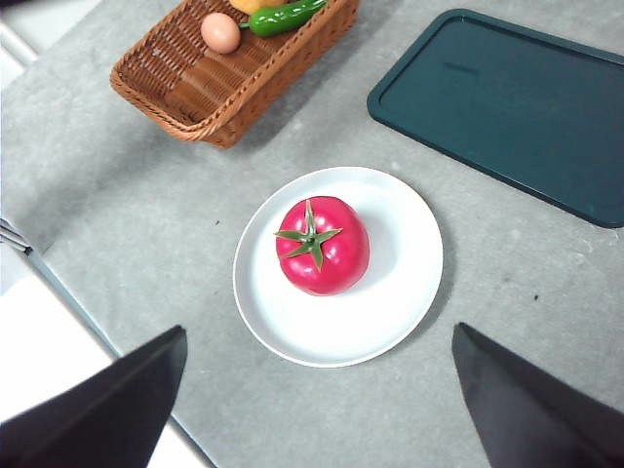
Work out how far the egg seen at (220, 31) is from the green pepper seen at (283, 18). Tell me briefly.
Looks like 3.0 inches.
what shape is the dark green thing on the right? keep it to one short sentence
it's a flat rectangle with rounded corners.
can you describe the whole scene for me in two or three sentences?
a red tomato with a green stem sits on a white plate in the middle of a grey surface. there's a brown woven basket holding an egg, a green pepper and something yellow at the top left, and a flat dark green board or tray at the upper right. two dark gripper fingers poke in from the bottom of the picture.
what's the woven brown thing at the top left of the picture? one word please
basket
